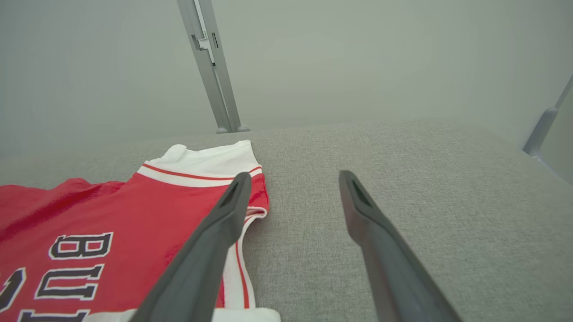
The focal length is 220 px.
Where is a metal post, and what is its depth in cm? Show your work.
Position in the image: (211, 67)
Edges: (199, 69), (225, 61)
Span in the image = √((225 − 199)² + (69 − 61)²) = 27 px
Actual span ≈ 7.7 cm
Depth = focal length × actual span ÷ span in the image = 220 × 7.7 ÷ 27 = 62.7 cm
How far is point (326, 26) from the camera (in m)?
0.537
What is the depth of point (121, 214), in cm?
22.1
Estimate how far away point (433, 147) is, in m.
0.297
